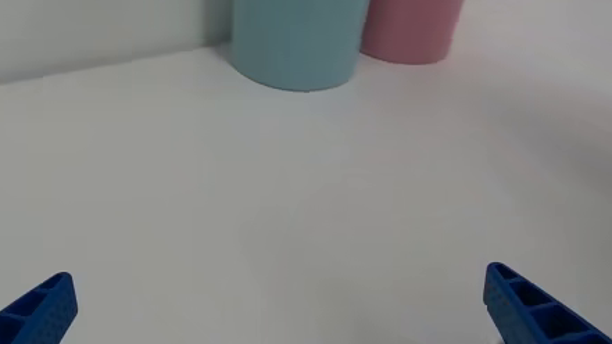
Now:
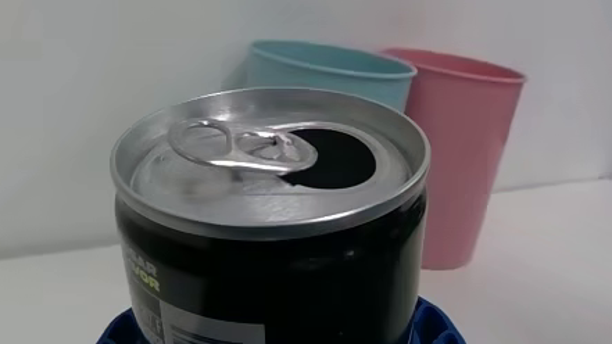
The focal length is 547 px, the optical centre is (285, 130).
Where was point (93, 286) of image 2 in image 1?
[119, 93]
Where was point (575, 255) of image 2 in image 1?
[539, 45]
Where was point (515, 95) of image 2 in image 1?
out of view
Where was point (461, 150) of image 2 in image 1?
out of view
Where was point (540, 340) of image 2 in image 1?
[504, 111]
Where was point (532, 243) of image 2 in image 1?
[501, 37]
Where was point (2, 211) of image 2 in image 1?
[24, 34]
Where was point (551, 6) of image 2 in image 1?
out of view
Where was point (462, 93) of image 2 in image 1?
out of view
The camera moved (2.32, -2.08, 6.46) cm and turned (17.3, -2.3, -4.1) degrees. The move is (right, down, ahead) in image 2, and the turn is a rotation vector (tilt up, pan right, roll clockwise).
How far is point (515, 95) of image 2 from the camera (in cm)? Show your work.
In image 1: out of view, so can't triangulate
Depth: about 57.1 cm
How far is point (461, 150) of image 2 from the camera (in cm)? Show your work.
In image 1: out of view, so can't triangulate
Depth: about 57.3 cm
